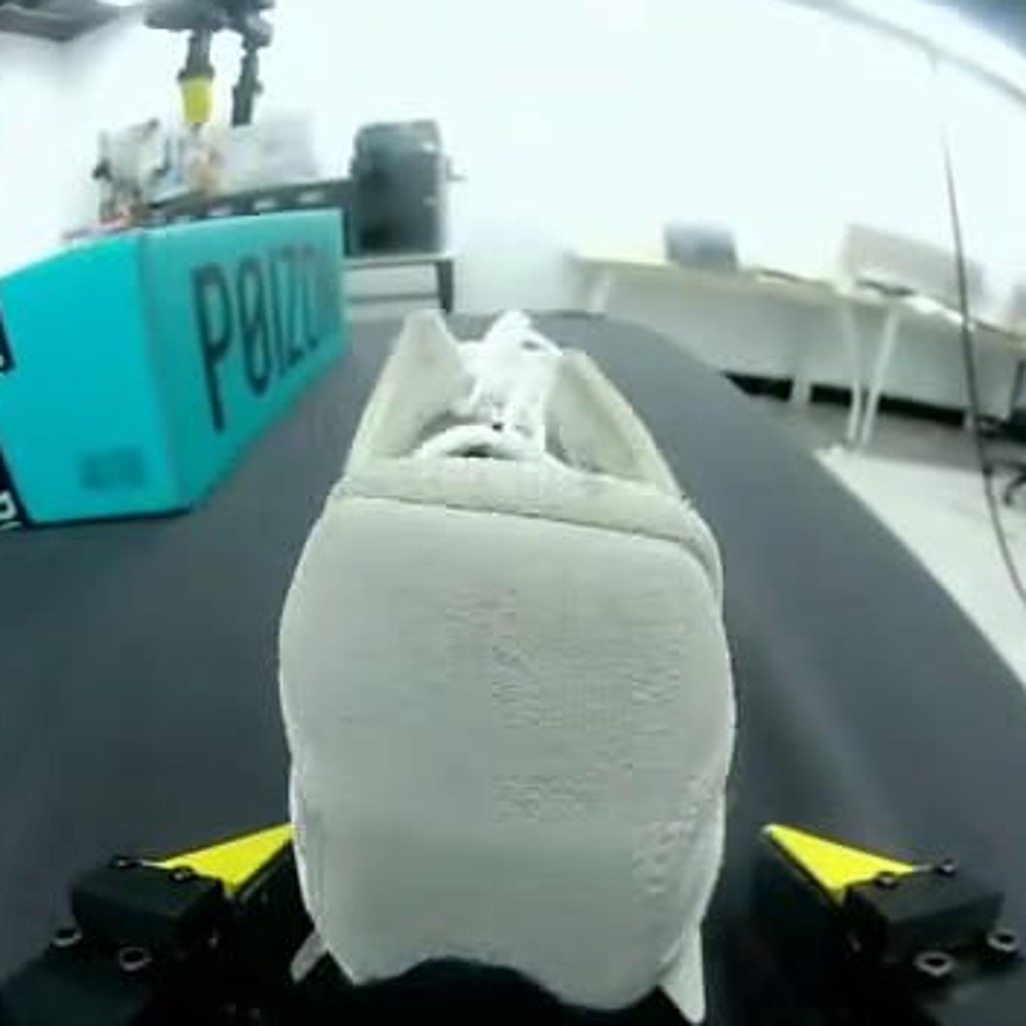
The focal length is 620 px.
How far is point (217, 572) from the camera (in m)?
0.252
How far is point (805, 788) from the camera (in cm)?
16.9
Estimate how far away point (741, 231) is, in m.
2.559
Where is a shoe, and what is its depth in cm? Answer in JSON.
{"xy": [505, 660], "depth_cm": 5.7}
